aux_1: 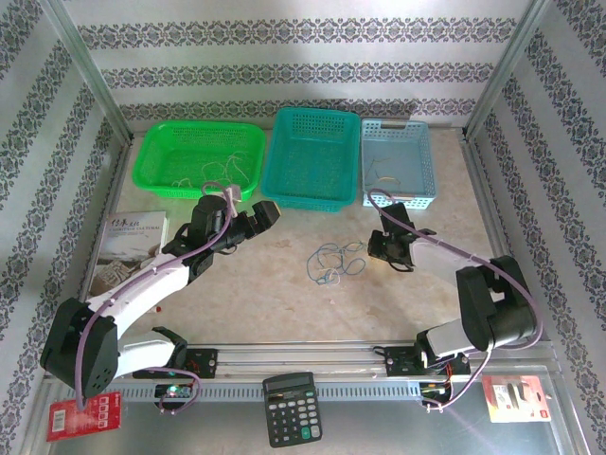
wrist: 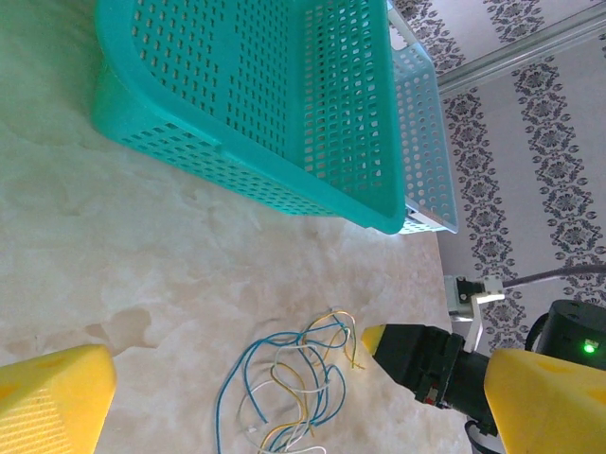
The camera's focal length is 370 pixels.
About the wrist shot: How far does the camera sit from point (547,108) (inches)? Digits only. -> 26.5
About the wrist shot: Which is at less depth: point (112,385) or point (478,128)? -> point (112,385)
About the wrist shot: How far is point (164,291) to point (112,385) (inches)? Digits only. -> 6.3
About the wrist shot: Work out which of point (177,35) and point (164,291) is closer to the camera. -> point (164,291)
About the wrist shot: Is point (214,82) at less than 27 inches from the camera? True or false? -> true
